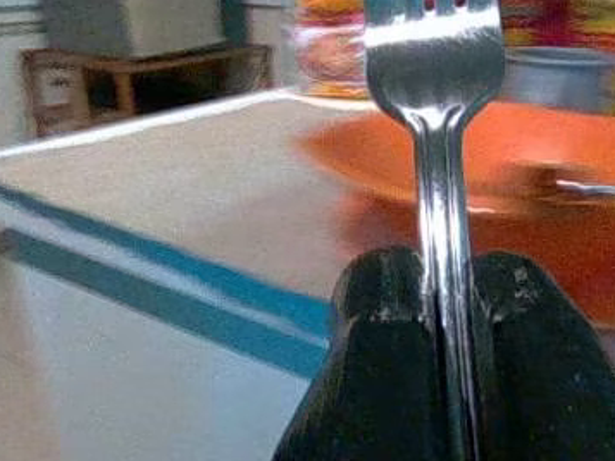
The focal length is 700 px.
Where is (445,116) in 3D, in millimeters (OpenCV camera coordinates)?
(23, -19, 113)

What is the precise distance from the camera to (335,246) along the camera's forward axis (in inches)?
13.47

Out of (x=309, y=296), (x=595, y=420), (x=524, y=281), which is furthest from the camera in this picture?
(x=309, y=296)

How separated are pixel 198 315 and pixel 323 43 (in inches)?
15.59

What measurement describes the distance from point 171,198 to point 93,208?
4.3 centimetres

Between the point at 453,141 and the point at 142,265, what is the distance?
28.7cm

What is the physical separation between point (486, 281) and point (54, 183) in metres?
0.42

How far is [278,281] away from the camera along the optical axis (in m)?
0.31

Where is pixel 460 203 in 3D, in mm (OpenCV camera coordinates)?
(23, -4, 103)

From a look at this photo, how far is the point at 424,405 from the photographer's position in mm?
62

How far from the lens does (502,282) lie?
0.08 meters

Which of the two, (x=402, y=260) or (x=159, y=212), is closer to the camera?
(x=402, y=260)

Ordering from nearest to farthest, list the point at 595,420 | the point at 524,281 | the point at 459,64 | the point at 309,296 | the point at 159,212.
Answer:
the point at 595,420 < the point at 524,281 < the point at 459,64 < the point at 309,296 < the point at 159,212

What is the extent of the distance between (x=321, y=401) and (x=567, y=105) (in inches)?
15.23

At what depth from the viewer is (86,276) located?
1.348ft

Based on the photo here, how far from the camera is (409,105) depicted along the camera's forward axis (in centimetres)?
11.4

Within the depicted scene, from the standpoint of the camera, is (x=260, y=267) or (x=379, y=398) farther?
(x=260, y=267)

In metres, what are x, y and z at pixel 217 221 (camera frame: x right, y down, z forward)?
(-0.047, -0.005, 0.387)

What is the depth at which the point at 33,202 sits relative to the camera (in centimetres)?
43.5

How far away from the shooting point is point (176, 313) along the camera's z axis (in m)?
0.36

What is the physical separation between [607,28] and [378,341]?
19.89 inches

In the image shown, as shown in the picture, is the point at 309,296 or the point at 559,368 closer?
the point at 559,368

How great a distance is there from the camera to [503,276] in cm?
8.4
